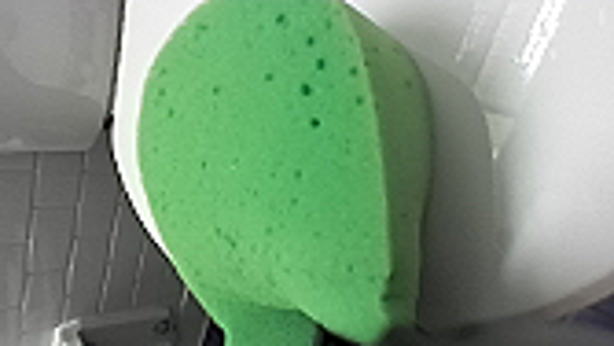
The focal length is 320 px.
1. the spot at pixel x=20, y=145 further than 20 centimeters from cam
Yes
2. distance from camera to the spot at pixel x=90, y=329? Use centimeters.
Approx. 76.7 centimeters
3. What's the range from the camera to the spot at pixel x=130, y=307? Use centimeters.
Approx. 86.1 centimeters
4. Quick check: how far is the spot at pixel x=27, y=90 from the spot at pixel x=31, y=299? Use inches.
Approx. 21.5 inches
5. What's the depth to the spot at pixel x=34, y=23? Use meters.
Approx. 0.376 meters
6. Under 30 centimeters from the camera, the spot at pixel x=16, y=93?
No
